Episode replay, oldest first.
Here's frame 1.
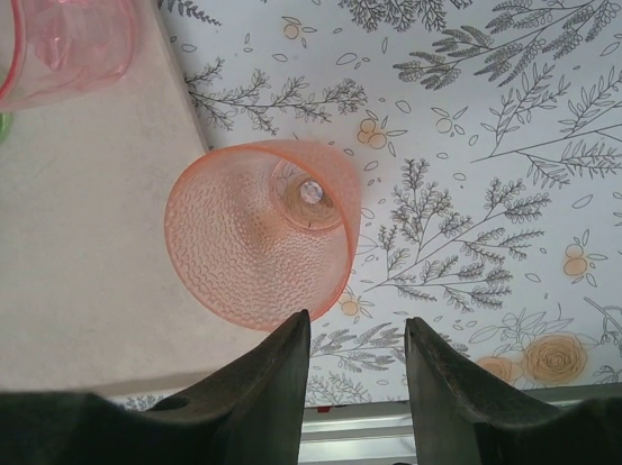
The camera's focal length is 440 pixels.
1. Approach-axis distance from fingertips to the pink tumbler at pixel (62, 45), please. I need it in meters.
0.116
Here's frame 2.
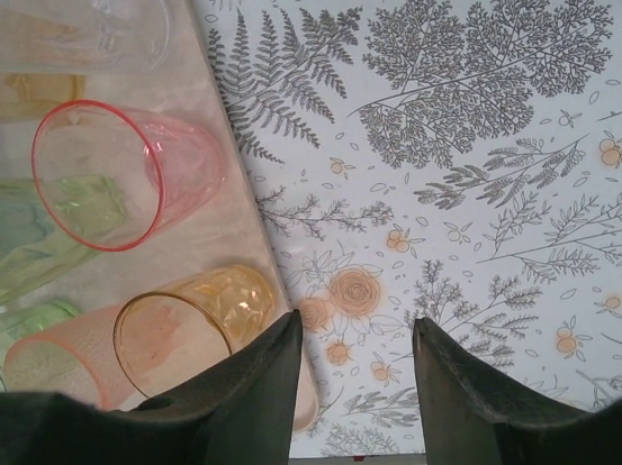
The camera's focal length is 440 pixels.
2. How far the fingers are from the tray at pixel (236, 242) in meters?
0.215
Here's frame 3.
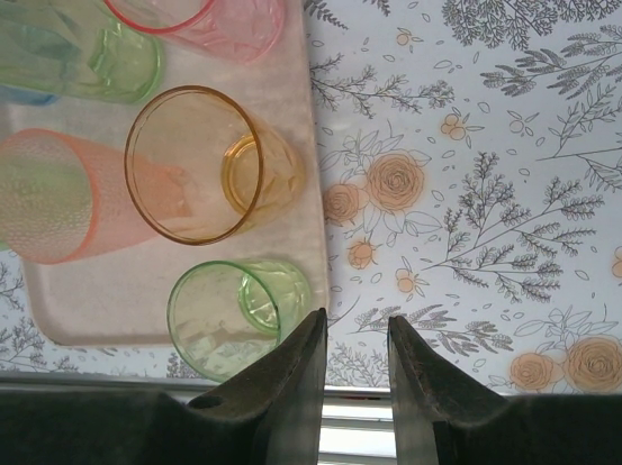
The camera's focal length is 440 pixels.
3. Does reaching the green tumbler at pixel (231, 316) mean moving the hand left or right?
left
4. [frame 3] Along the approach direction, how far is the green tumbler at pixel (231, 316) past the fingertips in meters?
0.104
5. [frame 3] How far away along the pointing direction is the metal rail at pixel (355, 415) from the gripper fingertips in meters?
0.049
